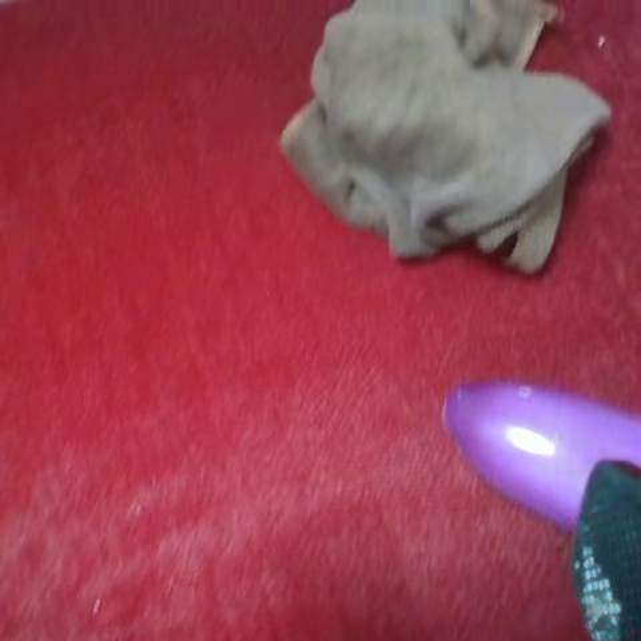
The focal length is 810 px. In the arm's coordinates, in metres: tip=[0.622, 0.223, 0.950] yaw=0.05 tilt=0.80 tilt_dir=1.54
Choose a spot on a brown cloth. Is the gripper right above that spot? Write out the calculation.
Brown cloth: at (448, 127)
Where the gripper would land: (194, 595)
Offset right in the picture ≈ 0.092 m
Offset up in the picture ≈ 0.161 m
Picture right, in the arm's axes = (cos(yaw), sin(yaw)) = (cos(0.05), sin(0.05)) = (0.999, 0.050)
Picture up, in the arm's axes = (-sin(yaw), cos(yaw)) = (-0.050, 0.999)
Move = offset right × picture right + offset up × picture up = 0.092 × (0.999, 0.050) + 0.161 × (-0.050, 0.999) = (0.084, 0.165) m
New position = tip + move = (0.622, 0.223) + (0.084, 0.165) = (0.706, 0.388) m
Distance to move = √(0.084² + 0.165²) = 0.185 m
Lined up (within 0.02 m)? 0.185 ≥ 0.02, so no
